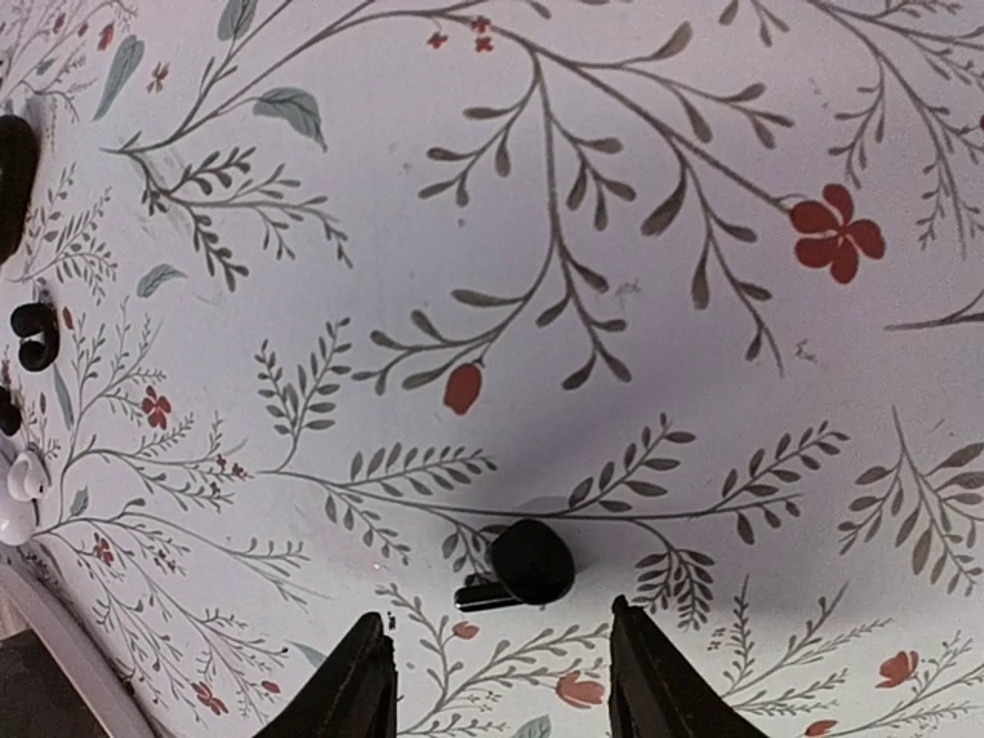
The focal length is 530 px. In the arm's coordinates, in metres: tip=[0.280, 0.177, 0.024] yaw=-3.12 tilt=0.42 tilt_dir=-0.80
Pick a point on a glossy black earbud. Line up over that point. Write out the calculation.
Glossy black earbud: pixel (36, 319)
Going straight down, the gripper lands at: (513, 607)
Offset right in the image ~ -0.183 m
Offset up in the image ~ 0.066 m
Image right, in the arm's axes = (cos(yaw), sin(yaw)) = (cos(-3.12), sin(-3.12)) = (-1.000, -0.022)
Image up, in the arm's axes = (-sin(yaw), cos(yaw)) = (0.022, -1.000)
Move = offset right * image right + offset up * image up = -0.183 * (-1.000, -0.022) + 0.066 * (0.022, -1.000) = (0.184, -0.062) m
Goal = tip + move = (0.280, 0.177) + (0.184, -0.062) = (0.464, 0.115) m
Length of the move = sqrt(0.184**2 + (-0.062)**2) = 0.194 m
Lined up before moving (within 0.02 m)? 0.194 >= 0.02, so no
